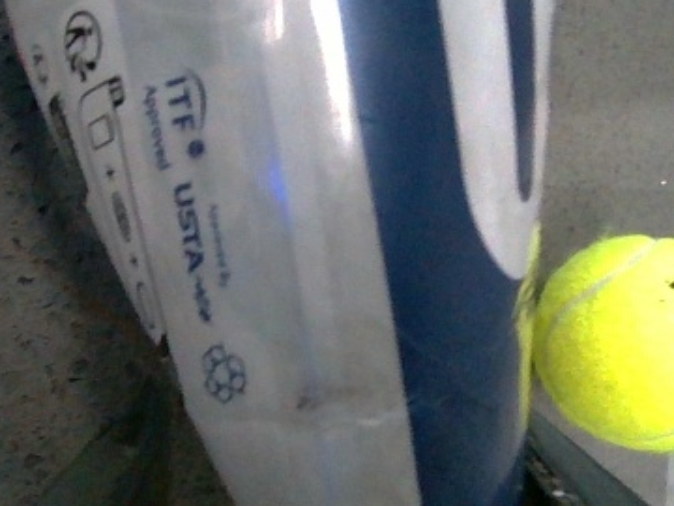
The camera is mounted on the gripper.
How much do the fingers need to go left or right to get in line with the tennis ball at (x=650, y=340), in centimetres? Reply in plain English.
Lining my fingers up with the tennis ball at (x=650, y=340) takes a sideways move of 10.2 cm right.
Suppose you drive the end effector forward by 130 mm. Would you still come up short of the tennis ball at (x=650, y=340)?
No
